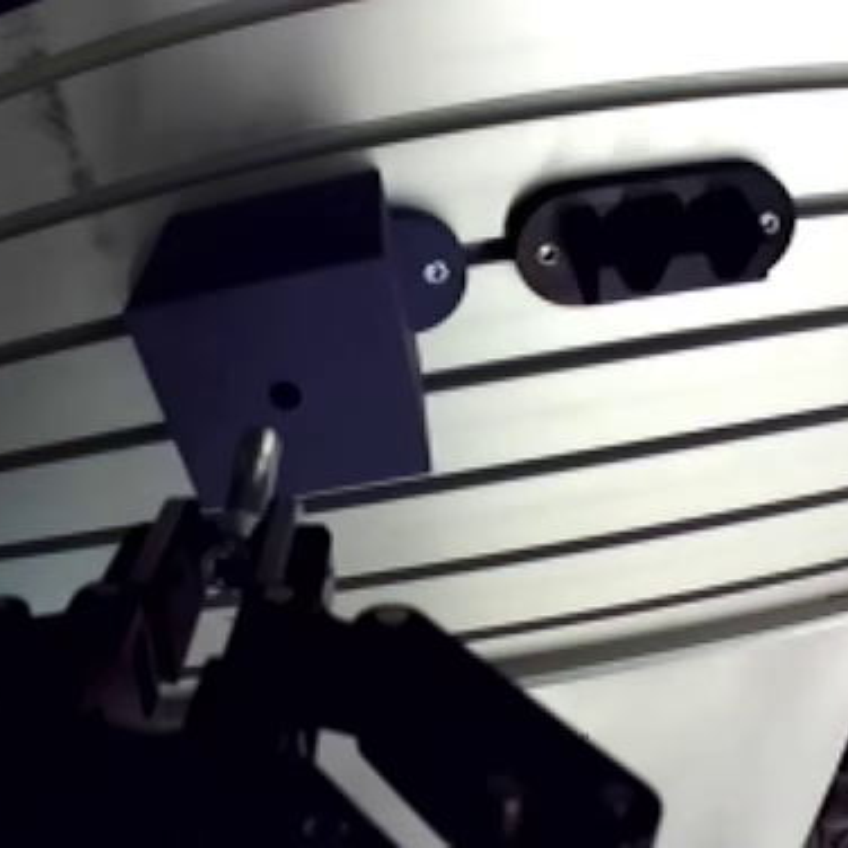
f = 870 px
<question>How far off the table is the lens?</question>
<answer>27.6 cm</answer>
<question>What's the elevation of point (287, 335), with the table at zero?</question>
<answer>7.0 cm</answer>
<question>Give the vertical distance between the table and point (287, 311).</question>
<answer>7.0 cm</answer>
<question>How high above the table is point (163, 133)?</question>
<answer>0.0 cm</answer>
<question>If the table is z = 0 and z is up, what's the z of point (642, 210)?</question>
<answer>1.5 cm</answer>
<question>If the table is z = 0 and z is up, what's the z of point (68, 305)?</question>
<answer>0.0 cm</answer>
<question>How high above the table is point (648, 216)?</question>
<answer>1.9 cm</answer>
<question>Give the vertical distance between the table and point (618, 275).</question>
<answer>3.9 cm</answer>
